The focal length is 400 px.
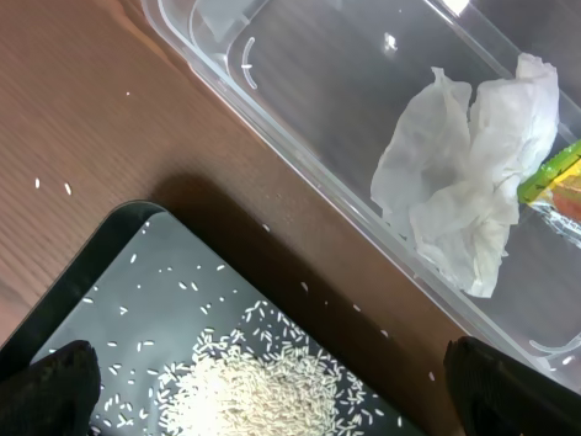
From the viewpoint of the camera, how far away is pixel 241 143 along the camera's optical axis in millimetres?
259

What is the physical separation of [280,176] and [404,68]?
10.3 centimetres

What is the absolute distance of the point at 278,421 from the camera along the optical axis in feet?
0.892

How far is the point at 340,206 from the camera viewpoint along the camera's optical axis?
0.859ft

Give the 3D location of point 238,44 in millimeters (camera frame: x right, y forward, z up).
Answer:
(-34, 253, 111)

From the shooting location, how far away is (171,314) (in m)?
0.266

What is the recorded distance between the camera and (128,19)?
25.3 centimetres

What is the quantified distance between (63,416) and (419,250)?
0.582ft

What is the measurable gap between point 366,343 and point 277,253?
85mm

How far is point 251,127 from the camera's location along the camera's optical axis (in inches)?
10.17

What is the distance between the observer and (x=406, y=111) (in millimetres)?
239

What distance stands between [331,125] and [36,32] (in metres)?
0.205

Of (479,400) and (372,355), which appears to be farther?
(372,355)

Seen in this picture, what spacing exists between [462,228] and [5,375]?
304 mm

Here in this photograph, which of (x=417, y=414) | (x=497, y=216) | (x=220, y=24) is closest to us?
(x=497, y=216)

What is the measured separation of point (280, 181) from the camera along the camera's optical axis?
0.261 m

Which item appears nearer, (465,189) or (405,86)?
(465,189)

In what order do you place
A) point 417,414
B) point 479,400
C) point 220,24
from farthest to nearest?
point 417,414 → point 220,24 → point 479,400

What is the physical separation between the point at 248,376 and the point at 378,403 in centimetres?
9.0

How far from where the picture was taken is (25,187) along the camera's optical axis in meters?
0.263

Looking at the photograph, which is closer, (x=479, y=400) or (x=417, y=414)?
(x=479, y=400)

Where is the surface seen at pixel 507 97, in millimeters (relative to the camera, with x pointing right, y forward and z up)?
(116, 220, 64)

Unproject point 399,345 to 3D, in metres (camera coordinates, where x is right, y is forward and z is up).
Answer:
(0.072, 0.270, -0.085)
